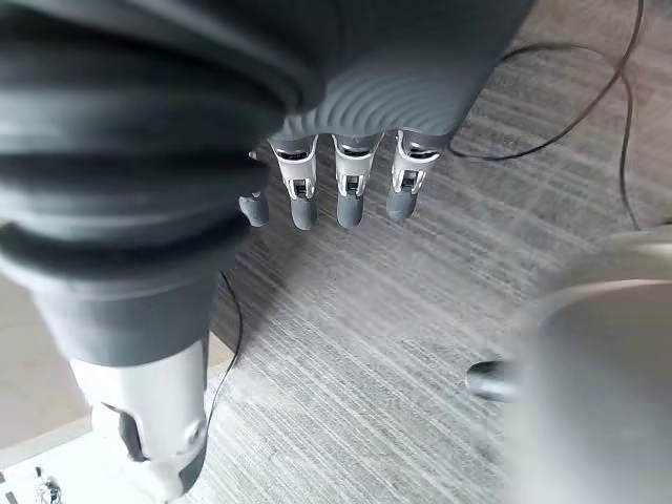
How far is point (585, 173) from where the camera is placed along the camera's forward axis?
1.651ft

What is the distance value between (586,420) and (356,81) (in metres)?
0.143

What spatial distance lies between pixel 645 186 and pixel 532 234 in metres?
0.152

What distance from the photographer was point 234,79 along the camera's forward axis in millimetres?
50

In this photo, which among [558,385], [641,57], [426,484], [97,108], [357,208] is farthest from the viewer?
[426,484]

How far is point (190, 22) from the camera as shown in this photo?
0.041 meters

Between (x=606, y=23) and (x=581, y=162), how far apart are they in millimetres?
202

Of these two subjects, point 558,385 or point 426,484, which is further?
point 426,484

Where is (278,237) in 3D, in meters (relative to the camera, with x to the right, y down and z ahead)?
(-0.102, -0.076, 0.812)

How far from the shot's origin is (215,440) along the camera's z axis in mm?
1000

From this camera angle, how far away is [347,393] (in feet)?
2.462

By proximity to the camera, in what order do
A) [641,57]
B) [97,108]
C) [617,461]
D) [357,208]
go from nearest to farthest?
[97,108] < [617,461] < [357,208] < [641,57]

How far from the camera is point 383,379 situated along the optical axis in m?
0.704

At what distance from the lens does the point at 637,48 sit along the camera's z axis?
45.9 centimetres

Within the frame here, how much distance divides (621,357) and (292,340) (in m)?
0.733

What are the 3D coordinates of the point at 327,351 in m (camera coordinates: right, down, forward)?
(0.017, 0.193, 0.769)

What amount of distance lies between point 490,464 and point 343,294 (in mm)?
419

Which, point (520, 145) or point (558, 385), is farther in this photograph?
point (520, 145)

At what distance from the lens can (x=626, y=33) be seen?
0.464 meters

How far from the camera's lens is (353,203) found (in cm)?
18.1

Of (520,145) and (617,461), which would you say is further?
(520,145)

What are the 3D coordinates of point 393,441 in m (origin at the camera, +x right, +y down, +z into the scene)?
(0.156, 0.368, 0.703)

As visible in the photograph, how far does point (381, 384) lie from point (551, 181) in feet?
1.608
